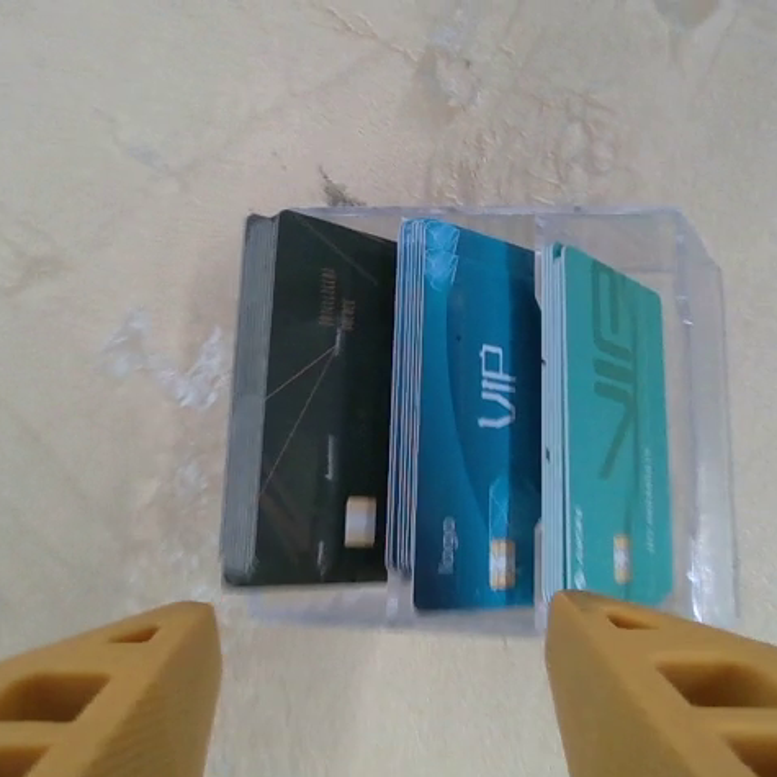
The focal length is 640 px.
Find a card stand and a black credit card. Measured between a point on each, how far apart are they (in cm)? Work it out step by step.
Card stand: pixel (648, 244), depth ≈ 19.9 cm
Black credit card: pixel (306, 470), depth ≈ 15.0 cm
Offset across the image ≈ 12.1 cm
Depth offset = 19.9 - 15.0 = 4.9 cm
Distance = √(offset across the image² + depth offset²) = √(12.1² + 4.9²) = 13.1 cm
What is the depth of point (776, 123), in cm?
19.5
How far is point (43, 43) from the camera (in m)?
0.295
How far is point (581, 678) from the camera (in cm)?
8.0
